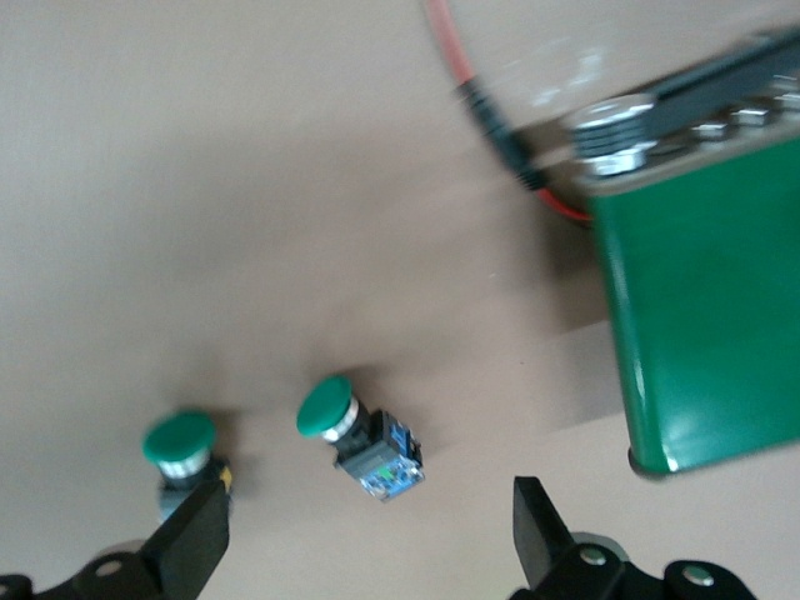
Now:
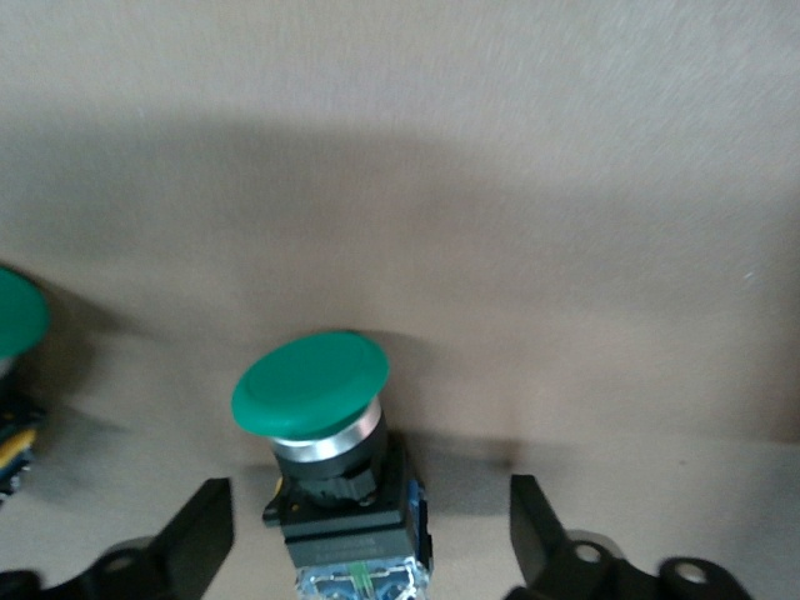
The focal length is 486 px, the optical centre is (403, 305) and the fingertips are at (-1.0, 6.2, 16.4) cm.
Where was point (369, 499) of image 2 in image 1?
[368, 441]
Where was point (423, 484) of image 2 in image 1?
[404, 423]
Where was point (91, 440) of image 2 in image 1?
[252, 463]
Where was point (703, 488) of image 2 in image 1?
[540, 370]
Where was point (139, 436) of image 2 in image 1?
[271, 454]
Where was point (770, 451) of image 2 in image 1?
[560, 340]
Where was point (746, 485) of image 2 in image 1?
[561, 362]
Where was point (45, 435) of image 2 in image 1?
[232, 469]
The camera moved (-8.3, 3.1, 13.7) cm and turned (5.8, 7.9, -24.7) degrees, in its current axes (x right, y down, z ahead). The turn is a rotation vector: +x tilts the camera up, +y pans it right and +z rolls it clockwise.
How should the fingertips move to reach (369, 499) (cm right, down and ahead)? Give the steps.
Same point in image 1: (368, 441)
Lens distortion: small
Corrected for the turn = (368, 441) rotated by (-5.8, -7.9, 24.7) degrees = (231, 455)
Disparity in x = 231 - 369 = -138 px
Pixels from centre = 231 - 403 = -172 px
Depth = (focal length × move right - pixels from centre × move ahead) / disparity = (486 × (-8.3) - (-172) × 13.7) / (-138) = (-4033.8 - (-2356.4)) / (-138) = -1677.4 / (-138) = 12.2 cm
Right of the camera = (x - centre x) × depth / focal length = (369 - 403) × 12.2 / 486 = -0.9 cm
Down from the camera = (y - centre y) × depth / focal length = (499 - 305) × 12.2 / 486 = 4.9 cm
From the fingertips = (right, down, depth) - fingertips = (-0.9, 4.9, 12.2) - (-1.0, 6.2, 16.4) = (0.1, -1.3, -4.2) cm
Between the fingers? maybe
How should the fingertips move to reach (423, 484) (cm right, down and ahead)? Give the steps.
Same point in image 1: (404, 423)
Lens distortion: small
Corrected for the turn = (404, 423) rotated by (-5.8, -7.9, 24.7) degrees = (275, 452)
Disparity in x = 275 - 423 = -148 px
Pixels from centre = 275 - 403 = -128 px
Depth = (focal length × move right - pixels from centre × move ahead) / disparity = (486 × (-8.3) - (-128) × 13.7) / (-148) = (-4033.8 - (-1753.6)) / (-148) = -2280.2 / (-148) = 15.4 cm
Right of the camera = (x - centre x) × depth / focal length = (423 - 403) × 15.4 / 486 = 0.6 cm
Down from the camera = (y - centre y) × depth / focal length = (484 - 305) × 15.4 / 486 = 5.7 cm
From the fingertips = (right, down, depth) - fingertips = (0.6, 5.7, 15.4) - (-1.0, 6.2, 16.4) = (1.6, -0.5, -1.0) cm
Between the fingers? yes
